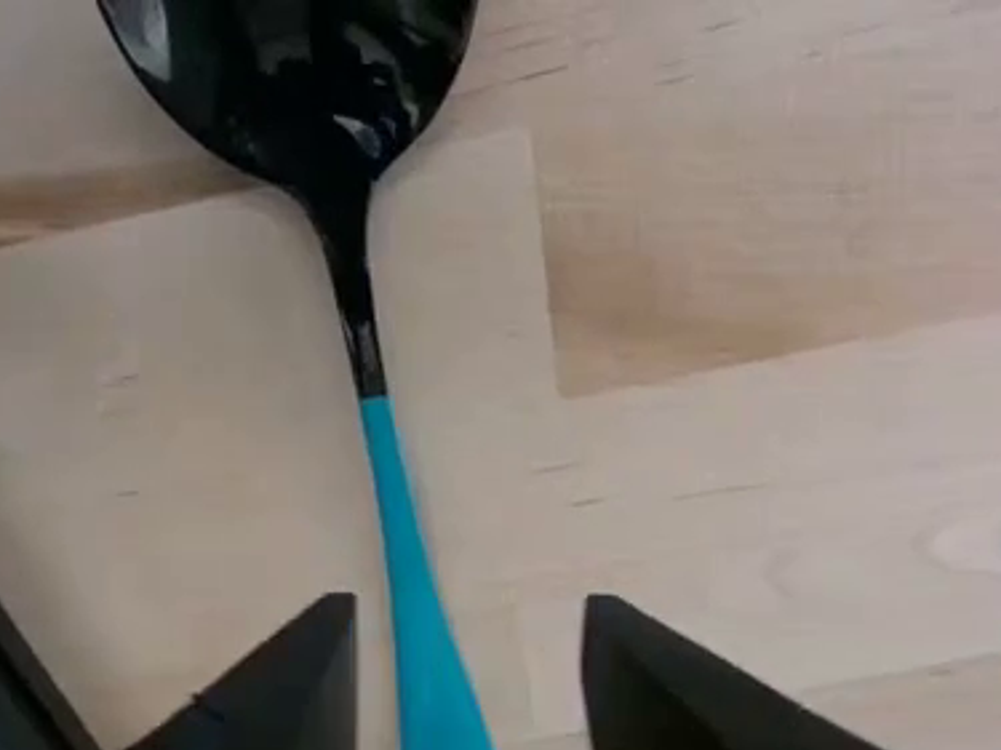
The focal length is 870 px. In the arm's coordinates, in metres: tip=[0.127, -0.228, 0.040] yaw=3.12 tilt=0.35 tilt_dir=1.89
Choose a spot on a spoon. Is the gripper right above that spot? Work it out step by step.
Spoon: at (391, 508)
Spot straight below the gripper: (420, 400)
Offset right in the picture ≈ -0.006 m
Offset up in the picture ≈ -0.021 m
Picture right, in the arm's axes = (cos(yaw), sin(yaw)) = (cos(3.12), sin(3.12)) = (-1.000, 0.022)
Picture up, in the arm's axes = (-sin(yaw), cos(yaw)) = (-0.022, -1.000)
Move = offset right × picture right + offset up × picture up = -0.006 × (-1.000, 0.022) + (-0.021) × (-0.022, -1.000) = (0.006, 0.021) m
New position = tip + move = (0.127, -0.228) + (0.006, 0.021) = (0.133, -0.207) m
Length of the move = √(0.006² + 0.021²) = 0.022 m
Lined up (within 0.02 m)? 0.022 ≥ 0.02, so no
